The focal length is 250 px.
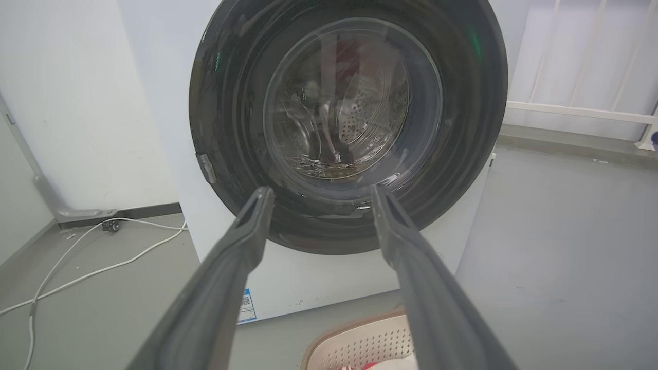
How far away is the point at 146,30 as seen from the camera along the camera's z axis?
30.5 cm

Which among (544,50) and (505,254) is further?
(544,50)

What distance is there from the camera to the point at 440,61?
38.3cm

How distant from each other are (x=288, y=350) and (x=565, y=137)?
5.880ft

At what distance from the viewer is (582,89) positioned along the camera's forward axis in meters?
1.318

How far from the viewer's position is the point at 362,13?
34.3cm

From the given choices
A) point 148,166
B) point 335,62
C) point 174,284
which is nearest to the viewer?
point 335,62

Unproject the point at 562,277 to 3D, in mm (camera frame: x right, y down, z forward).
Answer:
(633, 276, 660)

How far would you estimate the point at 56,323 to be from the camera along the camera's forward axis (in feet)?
2.070

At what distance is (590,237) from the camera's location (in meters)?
0.783

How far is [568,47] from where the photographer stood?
4.096ft

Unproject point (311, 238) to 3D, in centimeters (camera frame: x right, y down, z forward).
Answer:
(-3.4, 11.6, 47.9)

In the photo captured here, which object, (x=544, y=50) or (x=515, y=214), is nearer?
(x=515, y=214)

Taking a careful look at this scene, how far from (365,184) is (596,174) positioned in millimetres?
1332

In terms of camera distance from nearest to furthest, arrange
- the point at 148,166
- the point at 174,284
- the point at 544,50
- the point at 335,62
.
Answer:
the point at 335,62 < the point at 174,284 < the point at 148,166 < the point at 544,50

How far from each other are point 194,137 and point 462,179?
1.487 feet

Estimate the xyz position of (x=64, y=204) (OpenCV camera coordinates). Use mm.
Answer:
(-1051, 110, 950)

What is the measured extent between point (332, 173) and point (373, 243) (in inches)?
6.31

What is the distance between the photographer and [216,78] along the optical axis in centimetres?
33.1

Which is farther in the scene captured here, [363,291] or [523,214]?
[523,214]

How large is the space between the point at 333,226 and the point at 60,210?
1.159m

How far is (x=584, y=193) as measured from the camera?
998mm

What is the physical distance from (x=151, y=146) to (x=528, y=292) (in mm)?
1294
